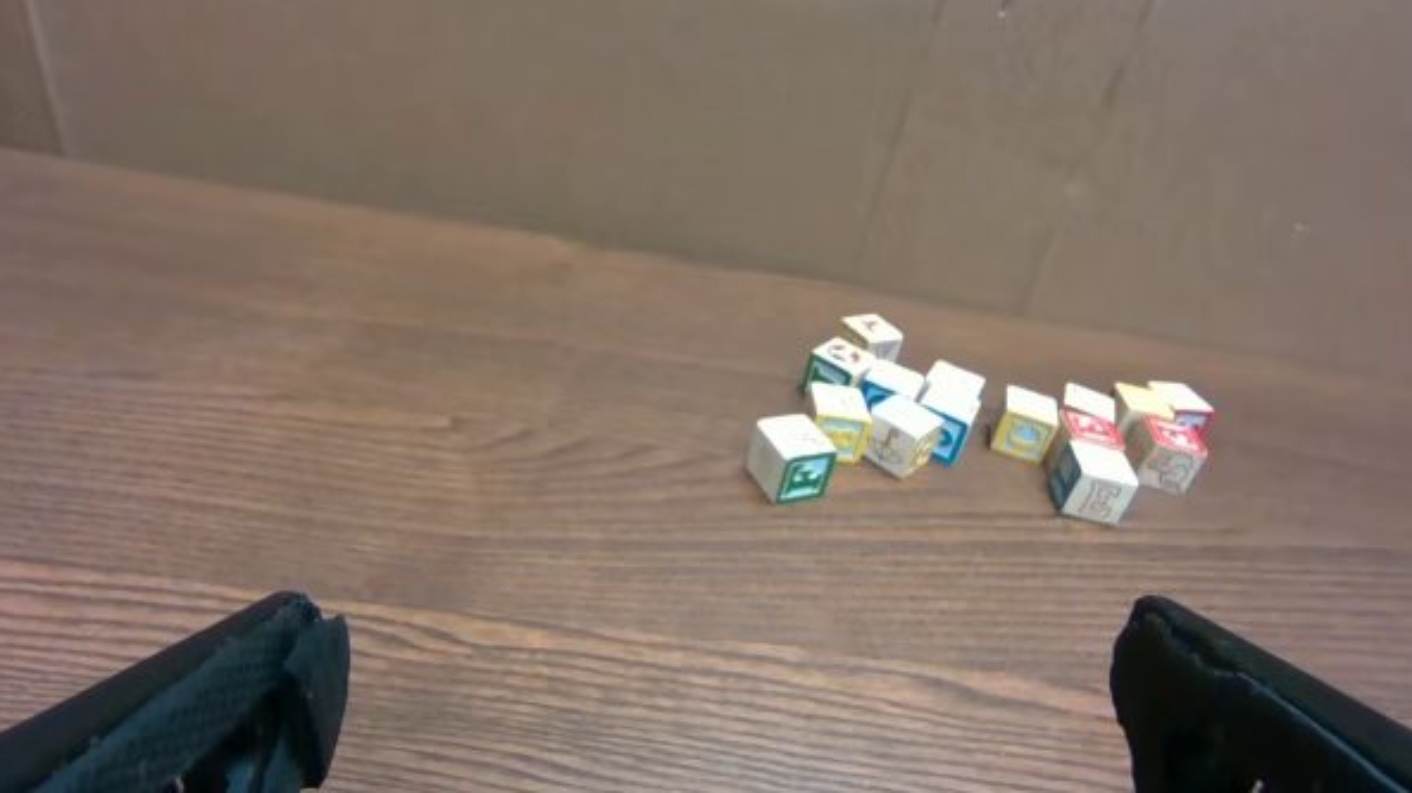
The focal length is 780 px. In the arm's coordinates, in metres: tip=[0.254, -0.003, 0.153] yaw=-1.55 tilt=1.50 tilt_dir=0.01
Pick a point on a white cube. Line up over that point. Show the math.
White cube: at (903, 432)
Spot straight below the gripper: below the picture
Gap right in the picture ≈ 0.134 m
Gap up in the picture ≈ 0.267 m
Picture right, in the arm's axes = (cos(yaw), sin(yaw)) = (cos(-1.55), sin(-1.55)) = (0.021, -1.000)
Picture up, in the arm's axes = (-sin(yaw), cos(yaw)) = (1.000, 0.021)
Move = gap right × picture right + gap up × picture up = 0.134 × (0.021, -1.000) + 0.267 × (1.000, 0.021) = (0.270, -0.128) m
Target = tip + move = (0.254, -0.003) + (0.270, -0.128) = (0.524, -0.131) m
Distance to move = √(0.270² + (-0.128)²) = 0.299 m
Lined up before moving (within 0.02 m)? 0.299 ≥ 0.02, so no
